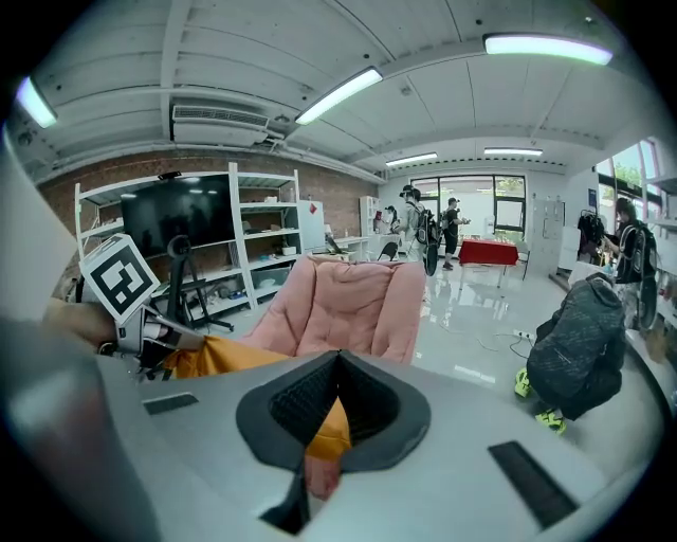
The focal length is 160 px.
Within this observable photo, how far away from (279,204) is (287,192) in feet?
1.252

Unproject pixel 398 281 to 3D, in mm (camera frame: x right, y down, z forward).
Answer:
(218, 28, 578)

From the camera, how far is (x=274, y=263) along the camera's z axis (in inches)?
90.78

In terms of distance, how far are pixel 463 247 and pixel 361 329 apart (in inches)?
95.02

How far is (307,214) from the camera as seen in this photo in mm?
2692

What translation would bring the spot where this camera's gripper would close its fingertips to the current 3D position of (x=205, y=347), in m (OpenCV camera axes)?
(-0.203, 0.063, 0.088)

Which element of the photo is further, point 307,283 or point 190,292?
point 190,292

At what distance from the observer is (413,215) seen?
1.867 metres

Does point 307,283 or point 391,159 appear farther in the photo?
point 391,159

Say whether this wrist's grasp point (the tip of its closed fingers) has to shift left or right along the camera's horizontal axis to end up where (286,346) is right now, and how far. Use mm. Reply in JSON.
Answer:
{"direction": "left", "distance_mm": 234}

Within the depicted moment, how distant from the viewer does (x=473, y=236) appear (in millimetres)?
3798

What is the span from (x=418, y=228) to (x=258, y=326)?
6.604 ft

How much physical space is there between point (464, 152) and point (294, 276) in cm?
488.6

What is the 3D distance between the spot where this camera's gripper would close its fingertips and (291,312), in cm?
66.4

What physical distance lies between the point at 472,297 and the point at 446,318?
32.04 inches

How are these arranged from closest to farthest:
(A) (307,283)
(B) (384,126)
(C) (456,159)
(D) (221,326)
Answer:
(A) (307,283)
(D) (221,326)
(B) (384,126)
(C) (456,159)

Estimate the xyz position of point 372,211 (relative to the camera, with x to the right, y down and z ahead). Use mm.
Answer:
(1006, -1897, 4649)

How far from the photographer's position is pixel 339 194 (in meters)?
3.997

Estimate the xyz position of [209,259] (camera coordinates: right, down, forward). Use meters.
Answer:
(-1.987, -0.209, 2.062)

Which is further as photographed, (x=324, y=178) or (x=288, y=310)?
(x=324, y=178)

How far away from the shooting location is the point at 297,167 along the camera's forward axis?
298.3 centimetres

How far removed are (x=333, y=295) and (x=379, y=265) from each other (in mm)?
242

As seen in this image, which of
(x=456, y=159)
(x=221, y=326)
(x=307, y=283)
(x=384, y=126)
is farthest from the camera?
(x=456, y=159)

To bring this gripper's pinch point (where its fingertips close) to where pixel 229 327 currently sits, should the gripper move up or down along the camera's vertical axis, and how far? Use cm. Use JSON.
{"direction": "down", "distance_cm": 56.2}

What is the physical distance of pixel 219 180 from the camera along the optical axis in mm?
1438

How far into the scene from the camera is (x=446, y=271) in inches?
127.34

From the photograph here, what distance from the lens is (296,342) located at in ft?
2.343
